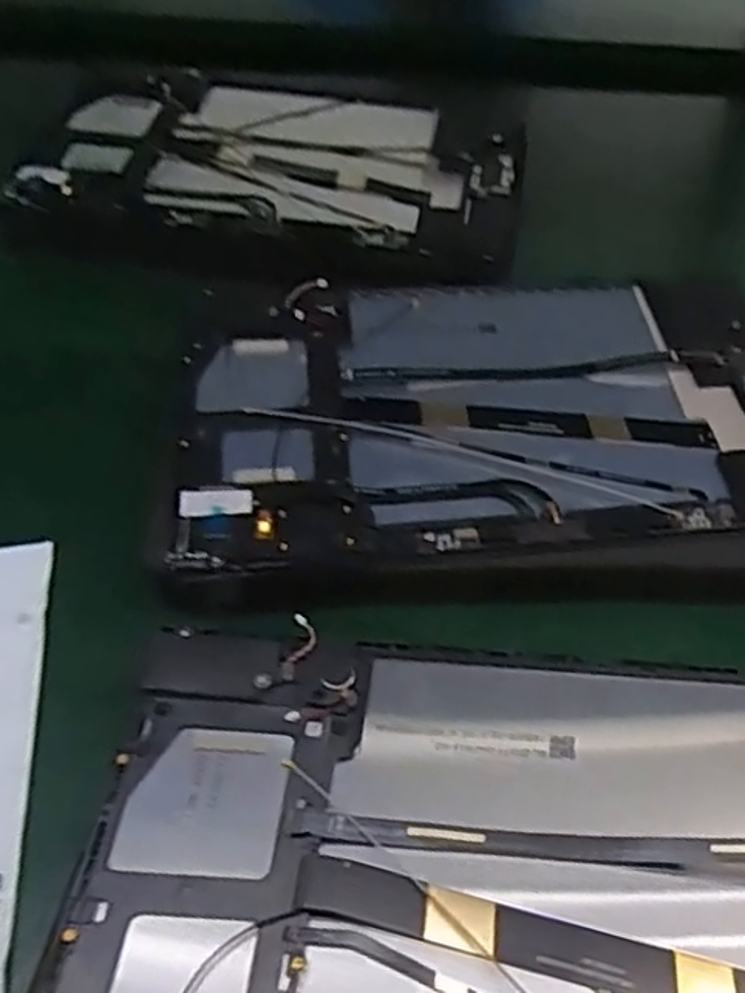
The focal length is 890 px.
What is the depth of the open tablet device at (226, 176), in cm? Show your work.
Opposite edges: (0, 190), (521, 216)
True size ~ 27.1 cm
Apparent size = sqrt((521 - 0)**2 + (216 - 190)**2) = 522 px
Distance from the camera = focal length * true size / apparent size = 890 * 27.1 / 522 = 46.2 cm
